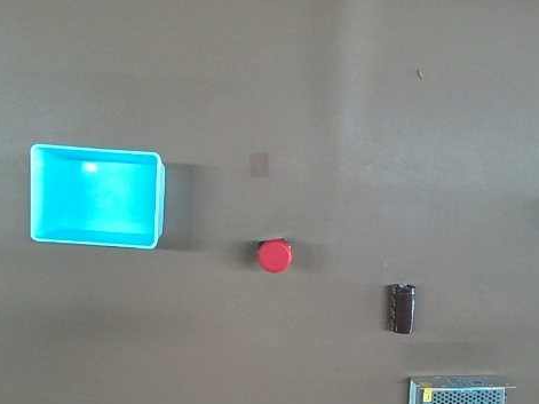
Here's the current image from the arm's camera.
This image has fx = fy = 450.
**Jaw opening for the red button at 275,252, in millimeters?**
around 39 mm

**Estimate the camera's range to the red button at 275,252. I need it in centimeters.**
around 50.5 cm

